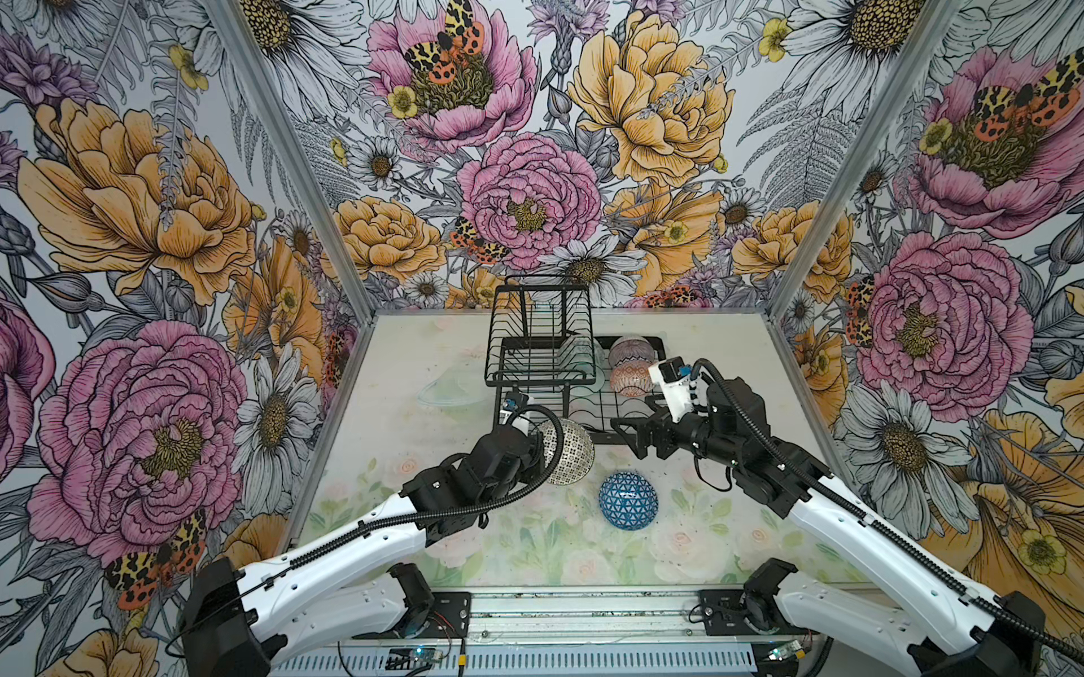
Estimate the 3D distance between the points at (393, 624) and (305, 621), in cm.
16.4
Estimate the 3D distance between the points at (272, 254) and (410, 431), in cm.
46.6
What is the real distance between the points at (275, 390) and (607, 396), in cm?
71.4
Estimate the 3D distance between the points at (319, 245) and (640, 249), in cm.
79.6
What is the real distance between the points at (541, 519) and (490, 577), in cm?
14.0
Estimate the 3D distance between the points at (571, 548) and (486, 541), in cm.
16.6
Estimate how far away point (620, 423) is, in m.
0.684
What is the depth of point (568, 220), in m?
1.054
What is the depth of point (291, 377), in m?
0.927
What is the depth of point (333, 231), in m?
1.046
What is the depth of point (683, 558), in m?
0.822
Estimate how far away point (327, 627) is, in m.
0.529
